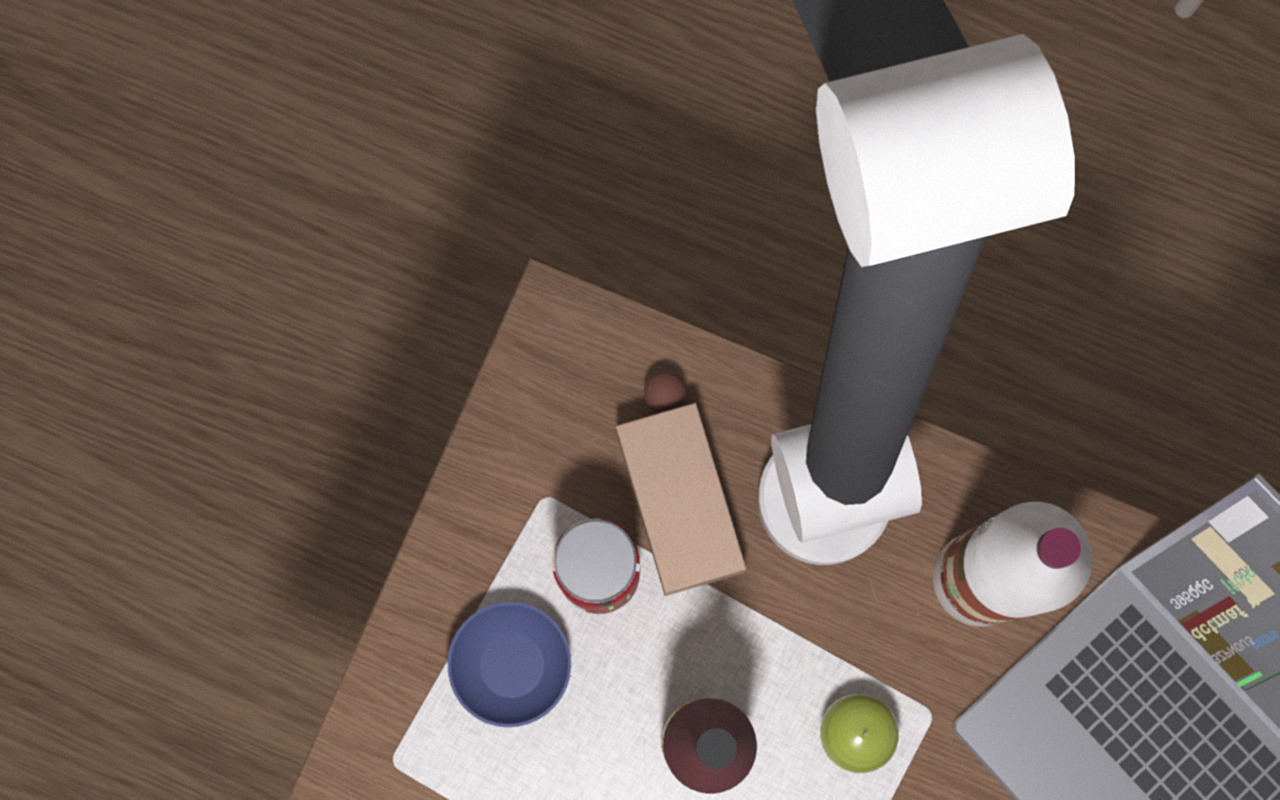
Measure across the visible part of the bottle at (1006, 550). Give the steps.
True size: about 8.2 cm
Opposite edges: (995, 516), (1028, 615)
Size in pixels = sqrt((1028 - 995)^2 + (615 - 516)^2) = 104 px
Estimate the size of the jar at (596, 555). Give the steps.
True size: about 8.1 cm
Opposite edges: (596, 519), (596, 613)
Size in pixels = 613 - 519 = 94 px
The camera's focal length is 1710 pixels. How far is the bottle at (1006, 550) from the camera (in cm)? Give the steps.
Depth = focal length * true size / size in pixels = 1710 * 8.2 / 104 = 134.8 cm
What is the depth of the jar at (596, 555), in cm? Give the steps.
Depth = focal length * true size / size in pixels = 1710 * 8.1 / 94 = 147.4 cm
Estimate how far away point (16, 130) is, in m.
2.489
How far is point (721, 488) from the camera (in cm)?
155.5
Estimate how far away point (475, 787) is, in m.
1.555
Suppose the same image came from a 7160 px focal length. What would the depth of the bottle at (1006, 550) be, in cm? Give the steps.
Depth = focal length * true size / size in pixels = 7160 * 8.2 / 104 = 564.5 cm
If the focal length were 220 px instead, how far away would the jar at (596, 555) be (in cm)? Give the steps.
Depth = focal length * true size / size in pixels = 220 * 8.1 / 94 = 19.0 cm
